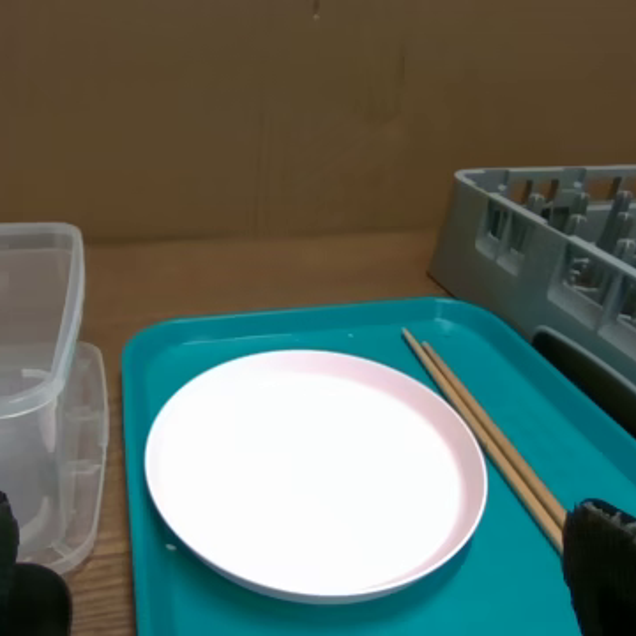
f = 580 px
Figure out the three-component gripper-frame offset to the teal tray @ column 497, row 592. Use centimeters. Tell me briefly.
Looks like 9.8 cm right, 16.4 cm down and 11.7 cm forward.
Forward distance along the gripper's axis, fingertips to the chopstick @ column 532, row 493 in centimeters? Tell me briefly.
17.7 cm.
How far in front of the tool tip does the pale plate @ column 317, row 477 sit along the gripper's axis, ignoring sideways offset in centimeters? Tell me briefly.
Around 18.1 cm forward.
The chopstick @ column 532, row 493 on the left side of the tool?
Nope
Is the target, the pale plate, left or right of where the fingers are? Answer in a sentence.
The answer is right.
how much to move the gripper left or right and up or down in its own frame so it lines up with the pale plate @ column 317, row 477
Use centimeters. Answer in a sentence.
To center the pale plate @ column 317, row 477 on the tool axis, the gripper moves 1.4 cm right and 15.0 cm down.
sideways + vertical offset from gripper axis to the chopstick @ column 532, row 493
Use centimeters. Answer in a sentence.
To line the gripper up with the chopstick @ column 532, row 493 in its own frame, it should move 13.6 cm right and 15.8 cm down.
